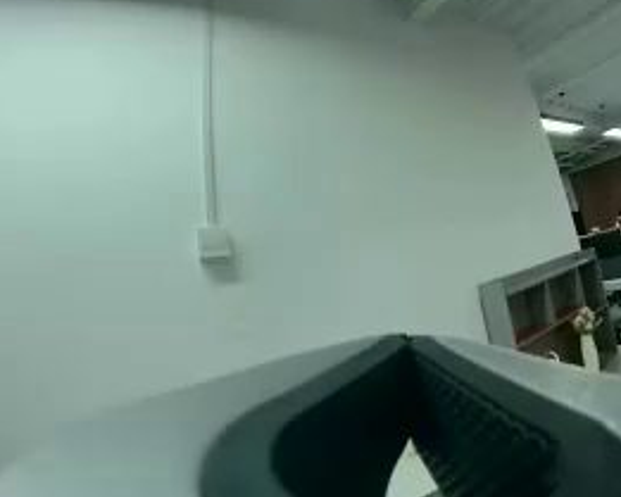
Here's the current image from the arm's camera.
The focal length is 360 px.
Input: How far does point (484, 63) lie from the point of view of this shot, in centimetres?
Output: 169 centimetres
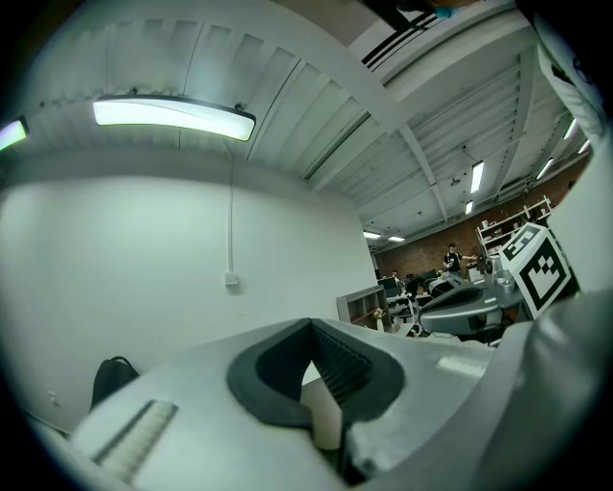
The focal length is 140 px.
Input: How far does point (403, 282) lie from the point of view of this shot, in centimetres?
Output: 350 centimetres
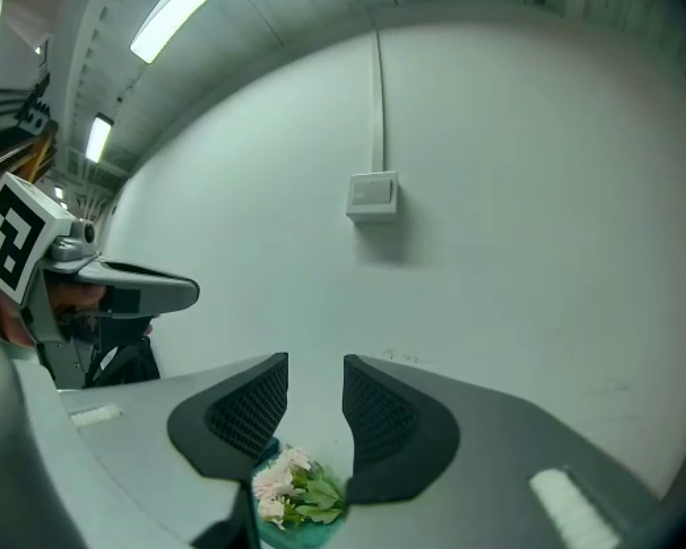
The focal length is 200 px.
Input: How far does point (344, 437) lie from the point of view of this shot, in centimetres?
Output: 31 centimetres
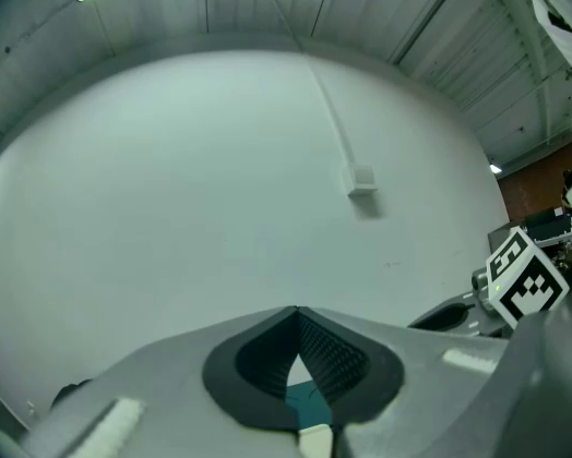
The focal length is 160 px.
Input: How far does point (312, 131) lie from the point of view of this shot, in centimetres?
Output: 48 centimetres
